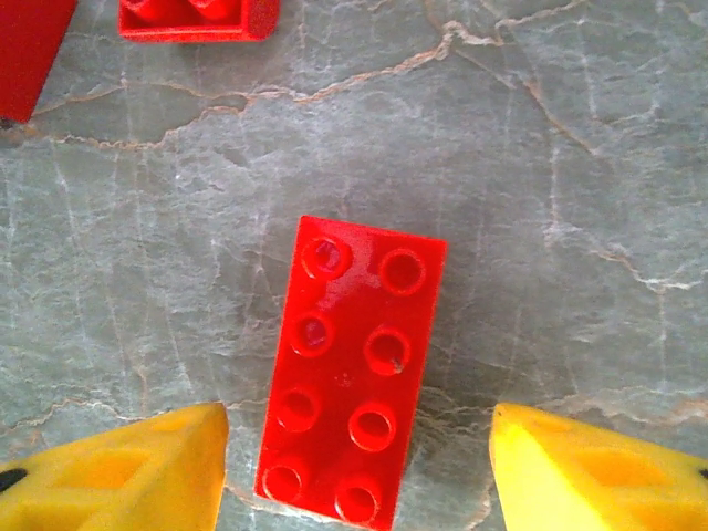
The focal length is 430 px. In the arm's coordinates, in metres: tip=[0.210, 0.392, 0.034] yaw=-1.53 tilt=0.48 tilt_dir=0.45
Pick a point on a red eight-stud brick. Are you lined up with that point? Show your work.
Red eight-stud brick: pixel (355, 371)
Going straight down, the gripper lands at: (360, 424)
Offset right in the image ≈ 0.001 m
Offset up in the image ≈ 0.013 m
Image right, in the arm's axes = (cos(yaw), sin(yaw)) = (cos(-1.53), sin(-1.53)) = (0.041, -0.999)
Image up, in the arm's axes = (-sin(yaw), cos(yaw)) = (0.999, 0.041)
Move = offset right × image right + offset up × image up = 0.001 × (0.041, -0.999) + 0.013 × (0.999, 0.041) = (0.013, 0.000) m
Goal = tip + move = (0.210, 0.392) + (0.013, 0.000) = (0.223, 0.392) m
Distance to move = √(0.013² + 0.000²) = 0.013 m
Lined up (within 0.02 m)? 0.013 < 0.02, so yes
